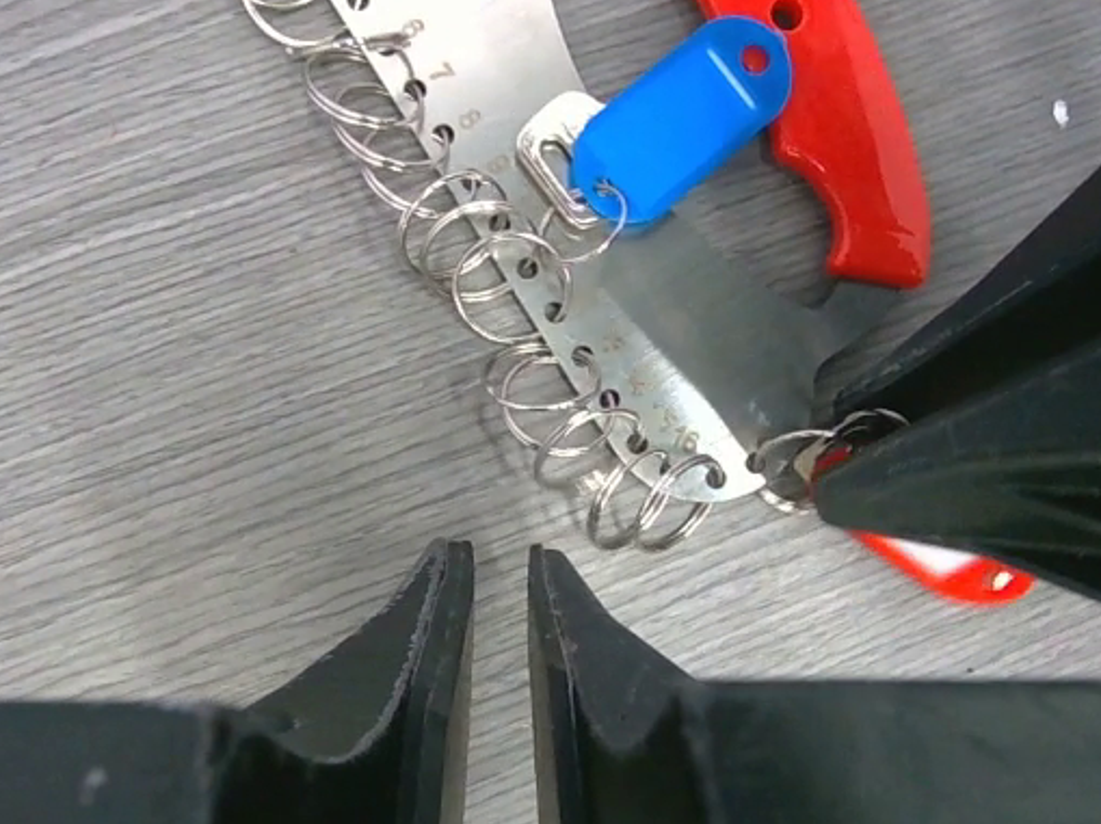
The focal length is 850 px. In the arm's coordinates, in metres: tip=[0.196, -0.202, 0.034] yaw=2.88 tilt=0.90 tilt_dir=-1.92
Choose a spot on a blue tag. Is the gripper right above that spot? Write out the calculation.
Blue tag: pixel (691, 113)
Going straight down, the gripper lands at: (487, 558)
Offset right in the picture ≈ 0.036 m
Offset up in the picture ≈ 0.084 m
Picture right, in the arm's axes = (cos(yaw), sin(yaw)) = (cos(2.88), sin(2.88)) = (-0.966, 0.259)
Picture up, in the arm's axes = (-sin(yaw), cos(yaw)) = (-0.259, -0.966)
Move = offset right × picture right + offset up × picture up = 0.036 × (-0.966, 0.259) + 0.084 × (-0.259, -0.966) = (-0.057, -0.072) m
New position = tip + move = (0.196, -0.202) + (-0.057, -0.072) = (0.139, -0.274) m
Length of the move = √((-0.057)² + (-0.072)²) = 0.092 m
Lined up (within 0.02 m)? 0.092 ≥ 0.02, so no
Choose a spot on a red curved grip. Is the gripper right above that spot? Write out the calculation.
Red curved grip: pixel (840, 135)
Going straight down, the gripper lands at: (487, 558)
Offset right in the picture ≈ 0.068 m
Offset up in the picture ≈ 0.083 m
Picture right, in the arm's axes = (cos(yaw), sin(yaw)) = (cos(2.88), sin(2.88)) = (-0.966, 0.259)
Picture up, in the arm's axes = (-sin(yaw), cos(yaw)) = (-0.259, -0.966)
Move = offset right × picture right + offset up × picture up = 0.068 × (-0.966, 0.259) + 0.083 × (-0.259, -0.966) = (-0.087, -0.063) m
New position = tip + move = (0.196, -0.202) + (-0.087, -0.063) = (0.109, -0.265) m
Length of the move = √((-0.087)² + (-0.063)²) = 0.107 m
Lined up (within 0.02 m)? 0.107 ≥ 0.02, so no
